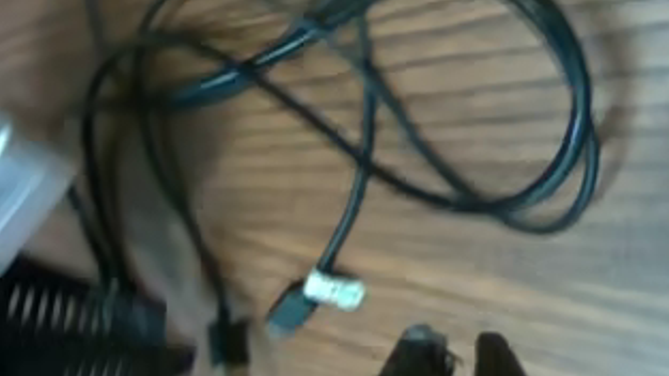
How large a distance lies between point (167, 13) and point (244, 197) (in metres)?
0.08

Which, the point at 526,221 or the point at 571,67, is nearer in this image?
the point at 571,67

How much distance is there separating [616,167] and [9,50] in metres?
0.29

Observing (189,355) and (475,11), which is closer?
(475,11)

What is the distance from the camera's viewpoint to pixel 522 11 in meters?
0.18

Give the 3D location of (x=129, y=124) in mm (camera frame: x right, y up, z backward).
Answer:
(-84, 28, -311)

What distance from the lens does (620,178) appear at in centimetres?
18.0

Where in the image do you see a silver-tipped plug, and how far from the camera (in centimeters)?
(317, 298), 26.9 centimeters

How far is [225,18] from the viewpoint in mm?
255

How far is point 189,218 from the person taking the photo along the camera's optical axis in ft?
0.99

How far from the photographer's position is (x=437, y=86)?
208 millimetres

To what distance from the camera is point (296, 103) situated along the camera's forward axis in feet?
0.81

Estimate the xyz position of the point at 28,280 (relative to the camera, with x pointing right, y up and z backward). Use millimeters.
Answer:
(-101, -30, -263)

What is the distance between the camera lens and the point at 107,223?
0.34m

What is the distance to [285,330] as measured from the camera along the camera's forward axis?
28.0 cm

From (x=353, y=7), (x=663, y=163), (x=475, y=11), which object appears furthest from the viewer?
(x=353, y=7)

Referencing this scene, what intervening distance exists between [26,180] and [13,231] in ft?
0.06

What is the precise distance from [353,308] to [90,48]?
15.8 centimetres
